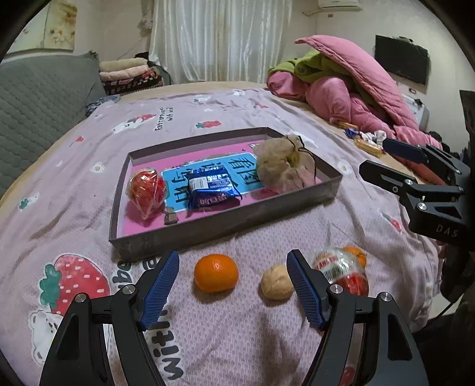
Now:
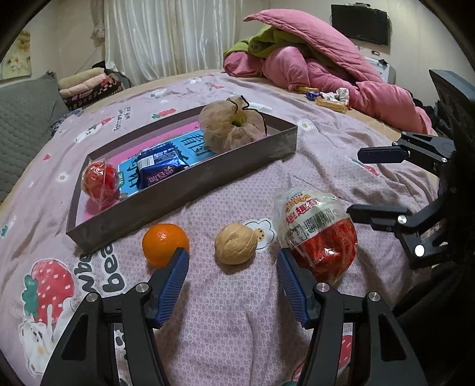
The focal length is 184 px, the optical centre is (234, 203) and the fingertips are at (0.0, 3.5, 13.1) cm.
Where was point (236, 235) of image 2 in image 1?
[285, 277]
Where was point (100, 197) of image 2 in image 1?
[148, 208]
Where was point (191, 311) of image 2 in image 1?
[232, 334]
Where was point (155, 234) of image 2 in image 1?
[210, 263]
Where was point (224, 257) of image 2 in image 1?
[270, 293]
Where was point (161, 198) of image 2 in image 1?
[213, 226]
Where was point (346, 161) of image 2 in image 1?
[377, 215]
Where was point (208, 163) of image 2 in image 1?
[263, 202]
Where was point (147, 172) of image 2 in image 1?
[200, 194]
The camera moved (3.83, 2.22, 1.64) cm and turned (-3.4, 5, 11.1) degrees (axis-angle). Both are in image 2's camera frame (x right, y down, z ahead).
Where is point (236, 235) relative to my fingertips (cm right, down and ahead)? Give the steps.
In image 1: (285, 277)
Lens distortion: too large to triangulate
Depth ≈ 13.2 cm
Right of the camera = (x - centre x) * depth / focal length = (236 - 234) * 13.2 / 184 = 0.1 cm
Down from the camera = (y - centre y) * depth / focal length = (235 - 203) * 13.2 / 184 = 2.3 cm
From the fingertips = (right, down, depth) - fingertips = (0.1, 2.3, 13.2) - (0.0, 3.5, 13.1) = (0.1, -1.2, 0.1) cm
Would closing now pinch that exact spot? maybe
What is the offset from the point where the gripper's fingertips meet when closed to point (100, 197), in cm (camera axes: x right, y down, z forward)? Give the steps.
In image 1: (148, 208)
Lens distortion: too large to triangulate
Depth ≈ 16.7 cm
Right of the camera ≈ -15.1 cm
Down from the camera ≈ -0.8 cm
From the fingertips = (right, down, depth) - fingertips = (-15.1, -0.8, 16.7) - (0.0, 3.5, 13.1) = (-15.1, -4.3, 3.6) cm
Would closing now pinch that exact spot? no
